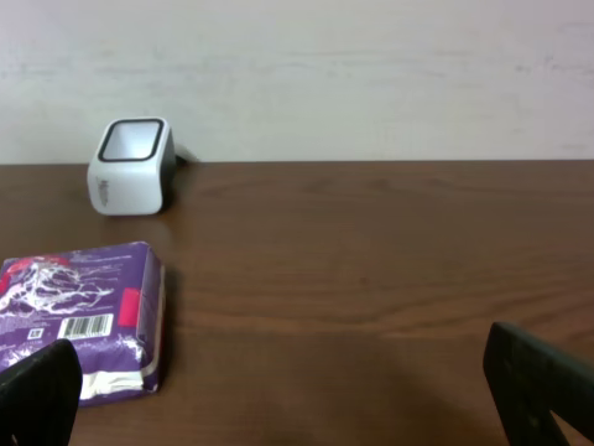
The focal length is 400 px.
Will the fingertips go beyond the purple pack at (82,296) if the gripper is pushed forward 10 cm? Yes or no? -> no
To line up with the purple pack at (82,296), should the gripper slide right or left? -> left
